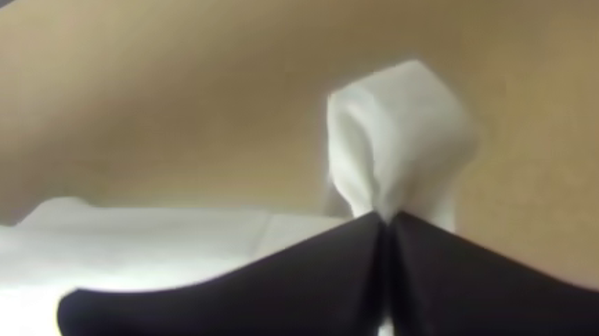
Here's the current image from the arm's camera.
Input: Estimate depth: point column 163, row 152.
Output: ~11.5 inches
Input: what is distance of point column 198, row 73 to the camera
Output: ~12.0 inches
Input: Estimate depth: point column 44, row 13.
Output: ~12.3 inches
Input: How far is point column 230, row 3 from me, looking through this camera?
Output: ~12.6 inches
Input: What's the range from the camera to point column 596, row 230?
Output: ~11.3 inches
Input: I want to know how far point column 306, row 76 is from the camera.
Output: ~12.1 inches
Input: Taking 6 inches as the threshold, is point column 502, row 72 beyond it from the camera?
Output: yes
